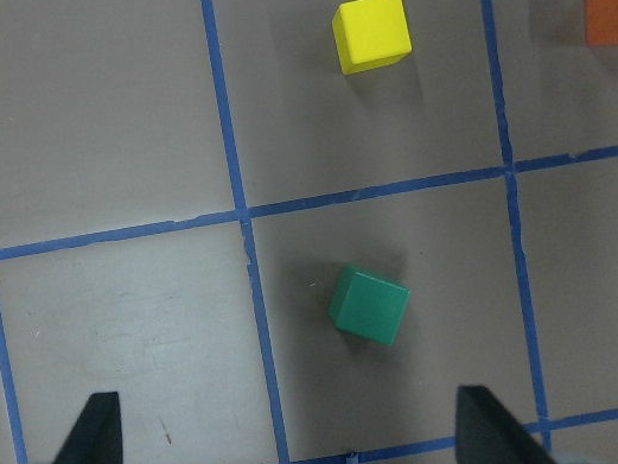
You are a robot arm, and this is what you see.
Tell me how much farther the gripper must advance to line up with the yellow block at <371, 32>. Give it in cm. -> about 30.0 cm
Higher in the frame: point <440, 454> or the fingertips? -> the fingertips
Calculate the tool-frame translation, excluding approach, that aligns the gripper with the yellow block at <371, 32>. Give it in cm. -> right by 8.9 cm, up by 16.1 cm
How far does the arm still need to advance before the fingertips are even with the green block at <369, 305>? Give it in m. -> about 0.283 m
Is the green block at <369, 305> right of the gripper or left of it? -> right
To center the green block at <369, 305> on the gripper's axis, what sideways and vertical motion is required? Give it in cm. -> right by 8.9 cm, down by 5.7 cm
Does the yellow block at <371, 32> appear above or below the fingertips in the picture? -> above
